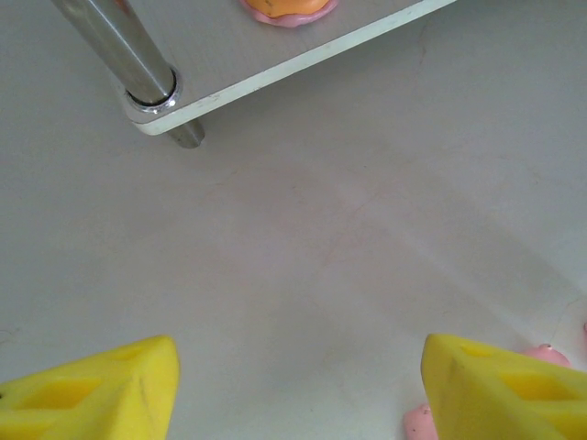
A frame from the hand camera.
Operator: Does nudging the pink toy at (292,20) on its left side, as the camera sees it, move it closer or farther, relative to the metal leg at (108,23)?
[A] farther
[B] closer
Robot: A
Operator: If crop_x is updated from the metal leg at (108,23)'s center x to the pink toy at (292,20)'s center x, does the crop move toward the left or right?
[A] right
[B] left
Robot: A
